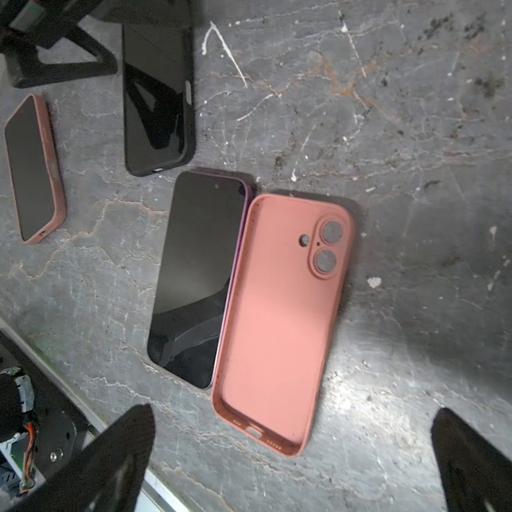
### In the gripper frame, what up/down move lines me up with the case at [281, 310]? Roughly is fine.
down: 3 cm

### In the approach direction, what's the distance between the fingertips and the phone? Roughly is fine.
13 cm

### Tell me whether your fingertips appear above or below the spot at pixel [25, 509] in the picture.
above

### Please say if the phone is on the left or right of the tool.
left

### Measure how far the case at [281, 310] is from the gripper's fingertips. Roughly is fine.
10 cm

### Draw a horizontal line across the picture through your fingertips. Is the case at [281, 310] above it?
yes

